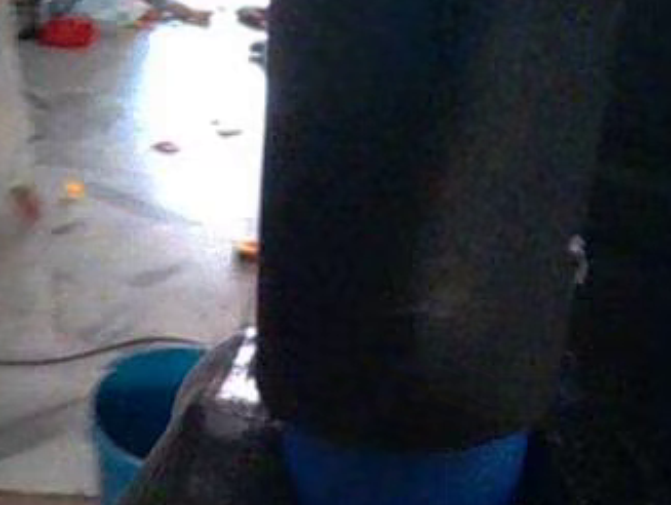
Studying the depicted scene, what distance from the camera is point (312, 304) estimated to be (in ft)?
0.192

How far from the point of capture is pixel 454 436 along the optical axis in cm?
5.9

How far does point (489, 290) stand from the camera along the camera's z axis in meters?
0.057

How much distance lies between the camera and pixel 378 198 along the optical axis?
0.056 metres

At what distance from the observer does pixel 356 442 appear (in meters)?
0.060

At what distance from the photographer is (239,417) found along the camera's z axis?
0.066m

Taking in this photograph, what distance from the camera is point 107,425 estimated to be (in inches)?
36.82

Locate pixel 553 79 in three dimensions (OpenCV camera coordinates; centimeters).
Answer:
(1.4, -1.1, 5.7)

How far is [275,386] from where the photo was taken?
61 millimetres

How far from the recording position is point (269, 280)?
0.061 m

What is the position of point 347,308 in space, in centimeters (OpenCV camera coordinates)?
(0.1, 0.4, 5.7)

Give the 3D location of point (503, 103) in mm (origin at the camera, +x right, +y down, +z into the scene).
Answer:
(11, -10, 56)
